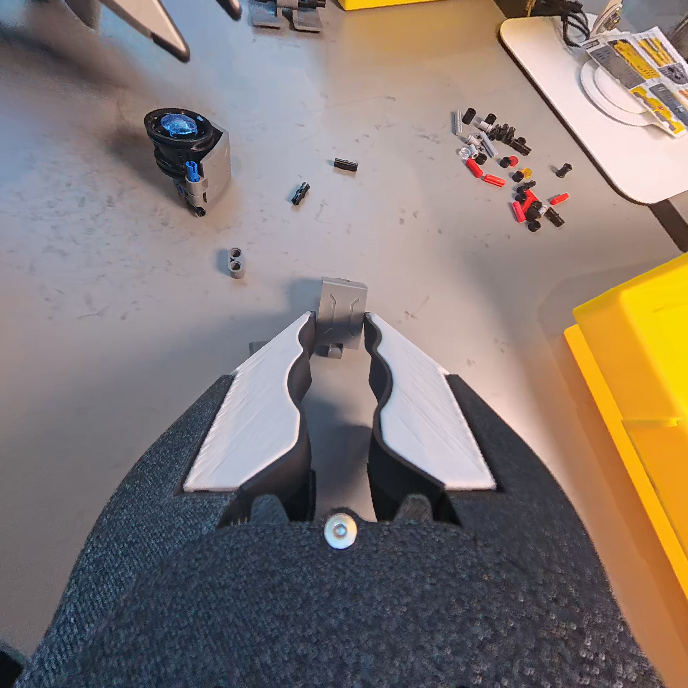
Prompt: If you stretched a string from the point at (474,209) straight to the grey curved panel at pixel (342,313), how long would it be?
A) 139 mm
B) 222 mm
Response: A) 139 mm

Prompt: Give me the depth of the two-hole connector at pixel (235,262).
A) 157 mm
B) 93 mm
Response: A) 157 mm

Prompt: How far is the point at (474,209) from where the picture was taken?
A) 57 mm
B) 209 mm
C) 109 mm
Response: B) 209 mm

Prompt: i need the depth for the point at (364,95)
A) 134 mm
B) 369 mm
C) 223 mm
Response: C) 223 mm

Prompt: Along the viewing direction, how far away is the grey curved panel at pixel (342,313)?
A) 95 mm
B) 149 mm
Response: B) 149 mm

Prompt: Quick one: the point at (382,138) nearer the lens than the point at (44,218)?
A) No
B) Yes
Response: A) No

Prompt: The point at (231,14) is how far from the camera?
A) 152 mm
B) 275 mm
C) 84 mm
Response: A) 152 mm

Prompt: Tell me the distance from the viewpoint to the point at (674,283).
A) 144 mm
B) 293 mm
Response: A) 144 mm

